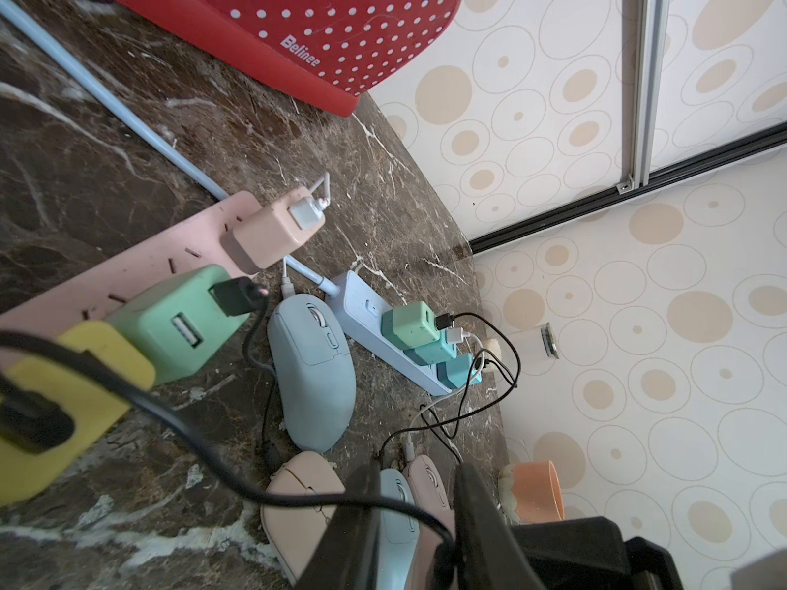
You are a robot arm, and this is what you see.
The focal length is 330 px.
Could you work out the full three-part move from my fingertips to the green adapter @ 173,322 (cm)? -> Left: 8.3 cm / up: 2.9 cm / forward: 3.5 cm.
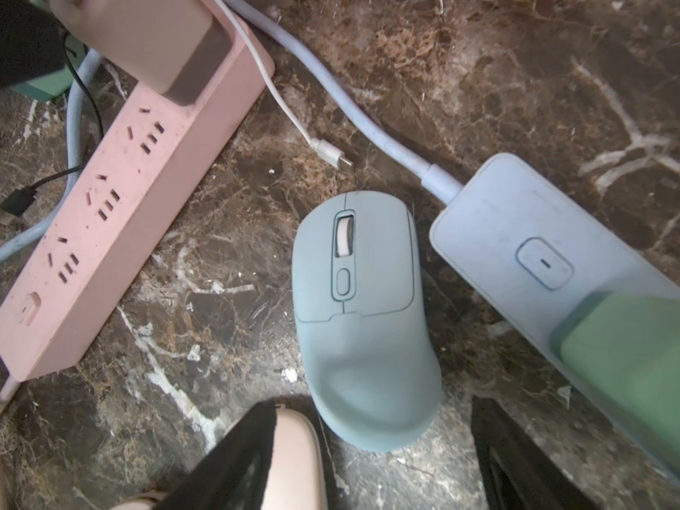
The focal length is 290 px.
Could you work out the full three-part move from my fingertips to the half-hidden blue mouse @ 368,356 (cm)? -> Left: 0.3 cm / up: 0.8 cm / forward: 1.7 cm.
